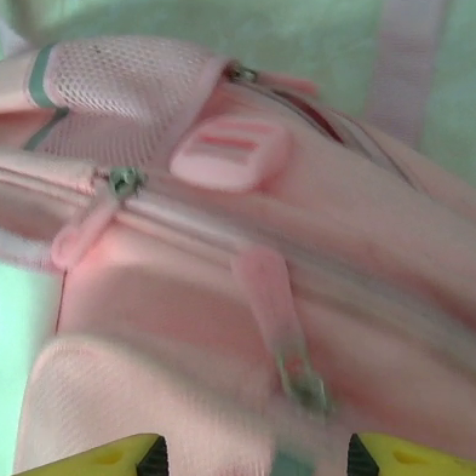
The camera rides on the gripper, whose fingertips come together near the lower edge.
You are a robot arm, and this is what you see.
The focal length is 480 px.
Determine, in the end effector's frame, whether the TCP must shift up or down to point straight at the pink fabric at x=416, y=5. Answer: Up
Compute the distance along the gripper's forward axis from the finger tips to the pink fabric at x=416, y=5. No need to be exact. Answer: 16 centimetres
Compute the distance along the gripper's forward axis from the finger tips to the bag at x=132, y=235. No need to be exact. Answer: 7 centimetres
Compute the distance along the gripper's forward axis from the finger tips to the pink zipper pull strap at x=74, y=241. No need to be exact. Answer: 8 centimetres
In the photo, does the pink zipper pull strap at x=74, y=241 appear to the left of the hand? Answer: Yep
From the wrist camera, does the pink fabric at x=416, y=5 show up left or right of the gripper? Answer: Right
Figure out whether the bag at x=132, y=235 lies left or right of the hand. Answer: Left
